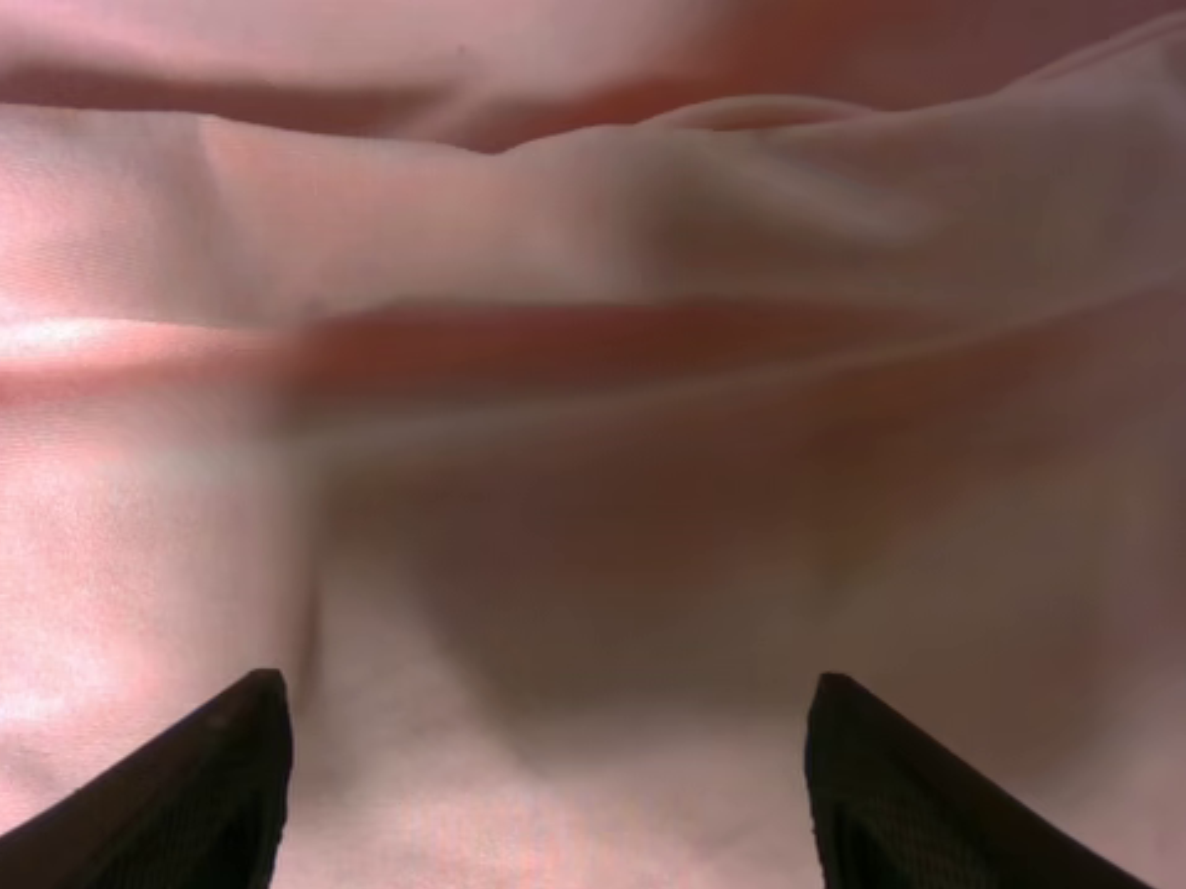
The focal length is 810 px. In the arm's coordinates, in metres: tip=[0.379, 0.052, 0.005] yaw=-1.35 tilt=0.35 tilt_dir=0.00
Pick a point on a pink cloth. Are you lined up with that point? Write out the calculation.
Pink cloth: at (414, 392)
Going straight down, the gripper lands at: (536, 680)
Error right in the image ≈ -0.017 m
Error up in the image ≈ 0.041 m
Image right, in the arm's axes = (cos(yaw), sin(yaw)) = (cos(-1.35), sin(-1.35)) = (0.219, -0.976)
Image up, in the arm's axes = (-sin(yaw), cos(yaw)) = (0.976, 0.219)
Move = error right · image right + error up · image up = -0.017 · (0.219, -0.976) + 0.041 · (0.976, 0.219) = (0.036, 0.026) m
New position = tip + move = (0.379, 0.052) + (0.036, 0.026) = (0.415, 0.078) m
Distance to move = √(0.036² + 0.026²) = 0.044 m
Lined up (within 0.02 m)? 0.044 ≥ 0.02, so no
